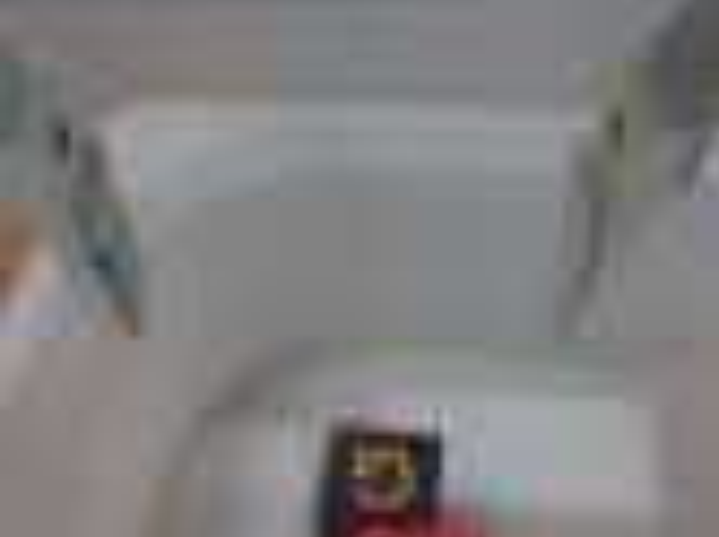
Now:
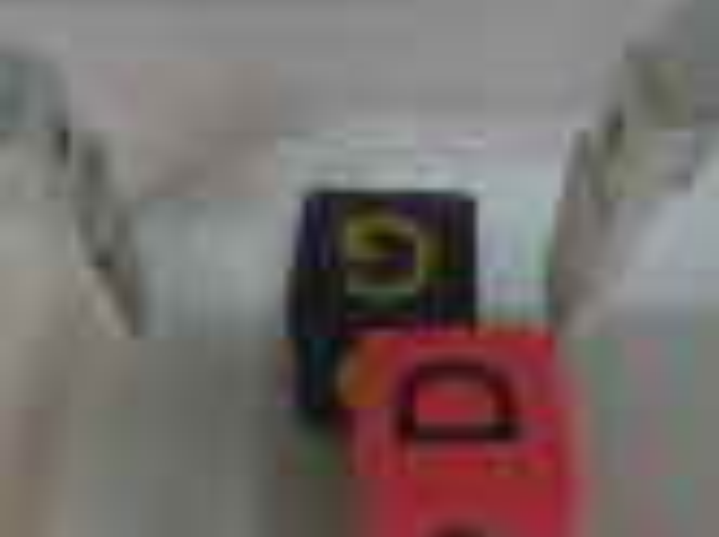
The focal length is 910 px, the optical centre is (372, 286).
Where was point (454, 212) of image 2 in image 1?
[429, 448]
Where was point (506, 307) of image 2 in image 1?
[466, 506]
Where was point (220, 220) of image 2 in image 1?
[273, 425]
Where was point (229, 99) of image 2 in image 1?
[286, 335]
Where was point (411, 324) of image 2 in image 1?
[393, 525]
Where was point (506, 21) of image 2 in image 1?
[483, 298]
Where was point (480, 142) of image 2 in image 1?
[461, 377]
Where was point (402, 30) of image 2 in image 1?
[410, 298]
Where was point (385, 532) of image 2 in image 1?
out of view
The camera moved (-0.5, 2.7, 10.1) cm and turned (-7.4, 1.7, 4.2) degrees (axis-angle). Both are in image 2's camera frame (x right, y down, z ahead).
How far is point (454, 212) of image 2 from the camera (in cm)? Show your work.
Match in image 1: (429, 448)
Lens distortion: small
Without the rotation = (429, 448) rotated by (7.4, -1.7, -4.2) degrees = (409, 325)
Disparity in y = 325 - 212 = 113 px
Pixels from centre = 325 - 286 = 39 px
Depth = (focal length * move down - pixels from centre * move ahead) / disparity = (910 * 2.7 - 39 * 10.1) / 113 = (2457 - 393.9) / 113 = 2063.1 / 113 = 18.3 cm
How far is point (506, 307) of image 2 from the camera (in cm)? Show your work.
Match in image 1: (466, 506)
Lens distortion: small
Without the rotation = (466, 506) rotated by (7.4, -1.7, -4.2) degrees = (448, 378)
Disparity in y = 378 - 307 = 71 px
Pixels from centre = 378 - 286 = 92 px
Depth = (focal length * move down - pixels from centre * move ahead) / disparity = (910 * 2.7 - 92 * 10.1) / 71 = (2457 - 929.2) / 71 = 1527.8 / 71 = 21.5 cm
